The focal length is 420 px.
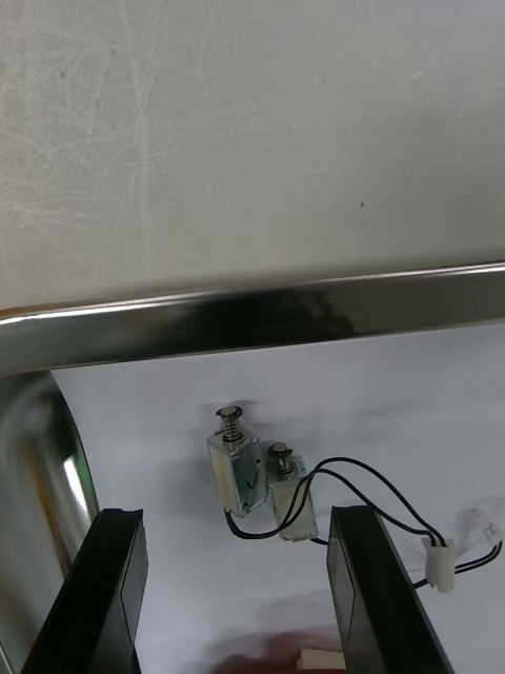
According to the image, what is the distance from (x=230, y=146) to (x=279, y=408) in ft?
0.219

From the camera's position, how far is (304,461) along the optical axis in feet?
0.391

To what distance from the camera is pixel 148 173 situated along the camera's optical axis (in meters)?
0.095

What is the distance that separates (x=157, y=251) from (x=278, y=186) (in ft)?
0.108

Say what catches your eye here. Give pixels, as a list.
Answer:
- thin black cable (390, 517)

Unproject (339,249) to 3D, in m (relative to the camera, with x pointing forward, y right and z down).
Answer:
(0.102, 0.024, -0.019)

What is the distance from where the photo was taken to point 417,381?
0.366 ft

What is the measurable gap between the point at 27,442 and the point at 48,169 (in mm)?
67

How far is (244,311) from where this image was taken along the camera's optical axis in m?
0.074

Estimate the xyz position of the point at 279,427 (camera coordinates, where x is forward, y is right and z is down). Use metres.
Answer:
(0.115, 0.010, 0.028)

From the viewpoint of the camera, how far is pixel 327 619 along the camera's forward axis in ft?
0.468

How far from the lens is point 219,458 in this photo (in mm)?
109

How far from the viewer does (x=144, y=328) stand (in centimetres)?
7.5

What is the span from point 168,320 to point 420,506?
10.3 cm

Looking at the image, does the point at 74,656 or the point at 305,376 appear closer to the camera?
the point at 74,656

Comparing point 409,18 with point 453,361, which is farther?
point 453,361

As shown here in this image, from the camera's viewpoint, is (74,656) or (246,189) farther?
(246,189)

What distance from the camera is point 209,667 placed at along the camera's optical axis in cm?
14.9
